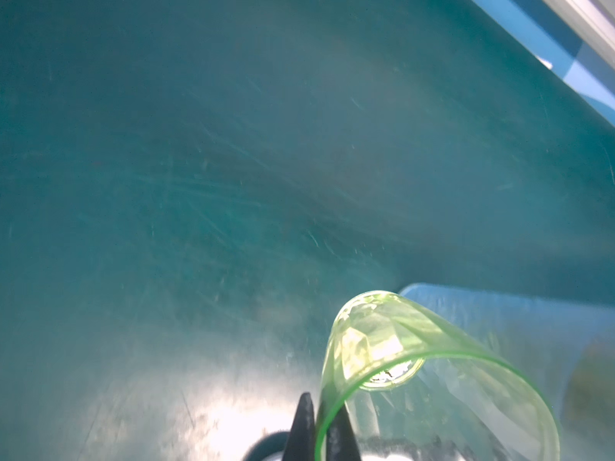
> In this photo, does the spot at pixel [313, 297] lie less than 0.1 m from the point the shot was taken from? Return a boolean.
False
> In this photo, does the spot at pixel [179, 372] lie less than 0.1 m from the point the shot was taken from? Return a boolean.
False
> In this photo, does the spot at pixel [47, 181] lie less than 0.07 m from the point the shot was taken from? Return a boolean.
False
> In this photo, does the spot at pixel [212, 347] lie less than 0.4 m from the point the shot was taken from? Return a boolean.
True
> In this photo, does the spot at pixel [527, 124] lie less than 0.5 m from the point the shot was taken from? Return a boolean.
True
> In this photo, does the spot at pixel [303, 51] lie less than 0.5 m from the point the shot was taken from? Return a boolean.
True
